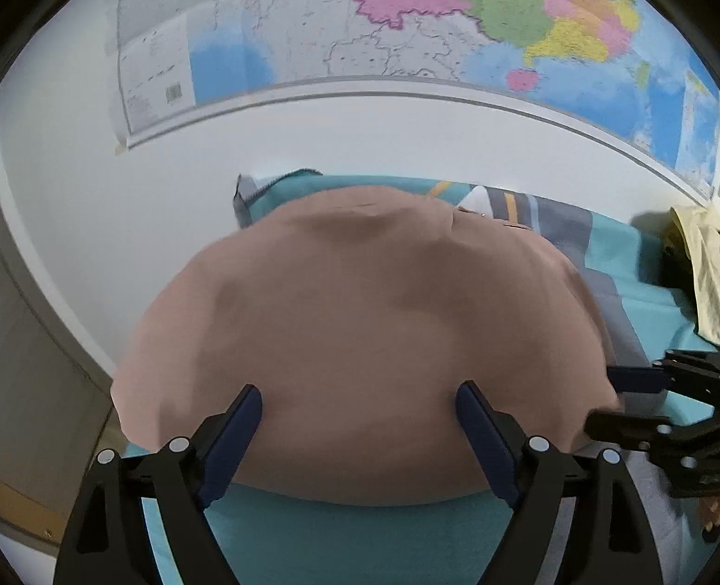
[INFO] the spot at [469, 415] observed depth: 4 inches
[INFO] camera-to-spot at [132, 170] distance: 11 inches
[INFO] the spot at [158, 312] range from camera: 7 inches
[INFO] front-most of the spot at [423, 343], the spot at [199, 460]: the spot at [199, 460]
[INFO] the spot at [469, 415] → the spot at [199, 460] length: 4 inches
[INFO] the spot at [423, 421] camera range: 4 inches
